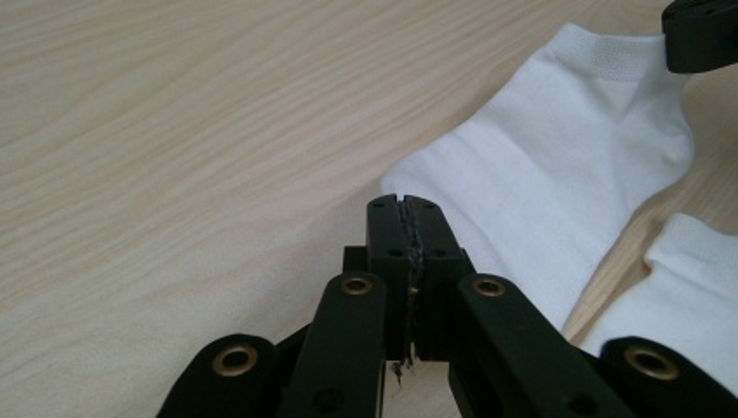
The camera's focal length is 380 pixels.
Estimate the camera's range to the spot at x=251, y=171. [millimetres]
~166 millimetres

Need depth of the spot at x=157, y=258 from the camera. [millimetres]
~143 millimetres

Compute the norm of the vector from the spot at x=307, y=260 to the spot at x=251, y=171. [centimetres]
~4.9 centimetres

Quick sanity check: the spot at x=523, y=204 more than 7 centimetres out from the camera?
yes

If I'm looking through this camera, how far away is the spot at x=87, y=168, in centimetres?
~15.8 centimetres

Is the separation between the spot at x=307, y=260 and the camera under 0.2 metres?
yes

